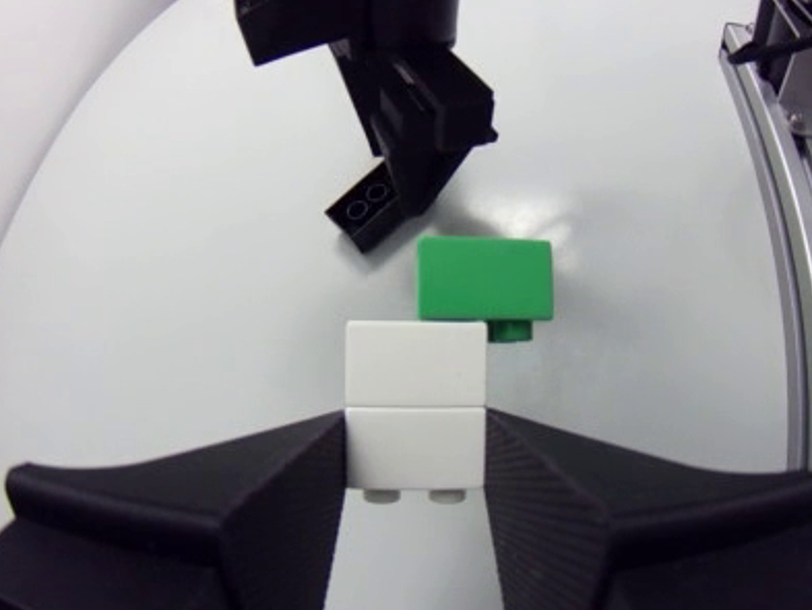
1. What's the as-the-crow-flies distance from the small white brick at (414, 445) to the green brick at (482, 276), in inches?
Approximately 1.7 in.
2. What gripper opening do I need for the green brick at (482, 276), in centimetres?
Approximately 1.9 cm.
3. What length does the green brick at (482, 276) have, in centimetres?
Approximately 3.2 cm.
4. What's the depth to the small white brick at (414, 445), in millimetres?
Approximately 103 mm.
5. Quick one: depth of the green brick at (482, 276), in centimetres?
Approximately 11.0 cm.
